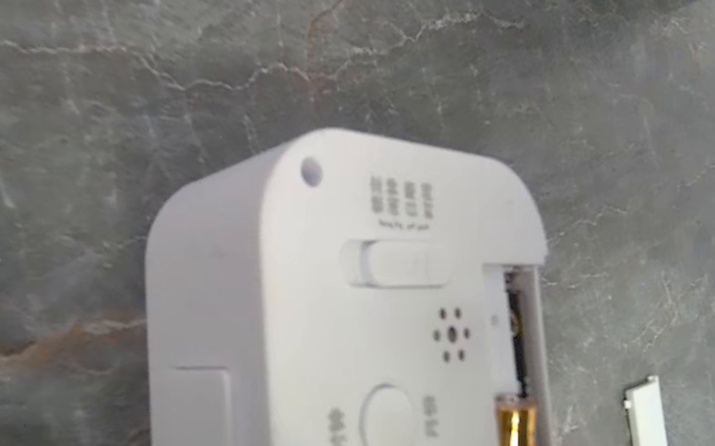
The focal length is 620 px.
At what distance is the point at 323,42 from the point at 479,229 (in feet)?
0.238

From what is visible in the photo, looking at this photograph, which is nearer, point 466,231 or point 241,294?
point 241,294

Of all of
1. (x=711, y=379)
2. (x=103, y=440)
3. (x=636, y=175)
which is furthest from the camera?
(x=711, y=379)

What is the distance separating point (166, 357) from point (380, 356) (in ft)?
0.127

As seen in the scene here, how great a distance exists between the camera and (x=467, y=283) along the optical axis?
118 millimetres

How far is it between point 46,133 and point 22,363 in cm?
4.1

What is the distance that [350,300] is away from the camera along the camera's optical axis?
0.320ft

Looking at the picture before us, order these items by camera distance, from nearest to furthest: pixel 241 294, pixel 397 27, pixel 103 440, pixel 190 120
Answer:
pixel 241 294, pixel 103 440, pixel 190 120, pixel 397 27

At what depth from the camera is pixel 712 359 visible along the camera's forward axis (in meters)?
0.313

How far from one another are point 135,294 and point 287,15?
8.0 centimetres

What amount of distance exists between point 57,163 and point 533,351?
10.2cm

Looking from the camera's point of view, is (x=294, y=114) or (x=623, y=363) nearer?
(x=294, y=114)

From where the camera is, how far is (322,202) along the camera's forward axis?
9.7 cm

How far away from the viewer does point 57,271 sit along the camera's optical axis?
0.111 metres

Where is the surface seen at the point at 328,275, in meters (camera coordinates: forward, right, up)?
(0.096, -0.005, -0.008)

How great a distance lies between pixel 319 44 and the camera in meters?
0.168

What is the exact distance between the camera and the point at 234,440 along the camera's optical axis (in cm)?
8.9

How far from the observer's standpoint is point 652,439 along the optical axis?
0.255 metres

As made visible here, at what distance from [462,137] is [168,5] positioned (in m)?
0.102

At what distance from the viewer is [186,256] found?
0.339ft

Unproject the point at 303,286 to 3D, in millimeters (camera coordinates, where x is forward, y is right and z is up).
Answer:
(92, -8, -9)

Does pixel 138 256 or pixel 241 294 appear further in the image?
pixel 138 256

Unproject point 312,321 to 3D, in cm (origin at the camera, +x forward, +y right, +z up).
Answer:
(9.2, -0.7, -1.4)
